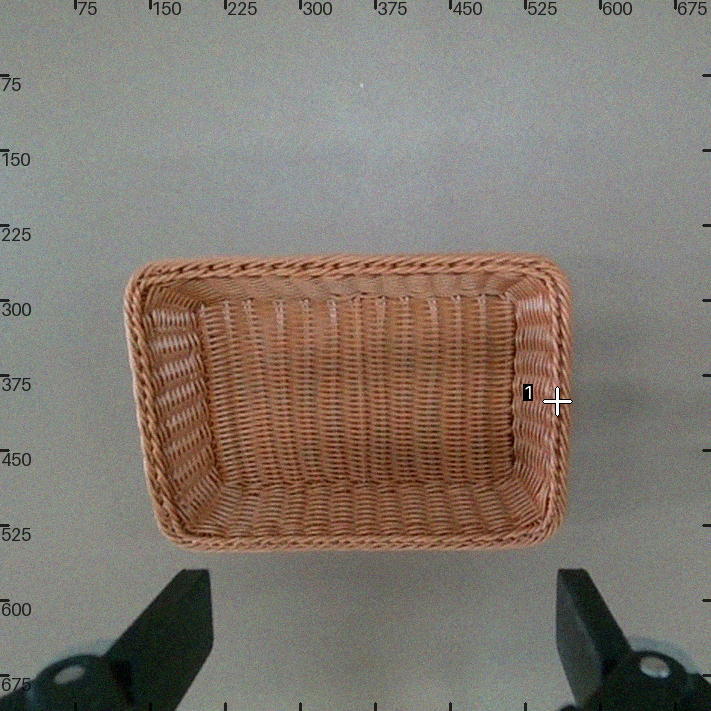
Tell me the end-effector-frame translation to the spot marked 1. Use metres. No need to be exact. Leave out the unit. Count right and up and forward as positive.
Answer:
0.12, 0.00, 0.30
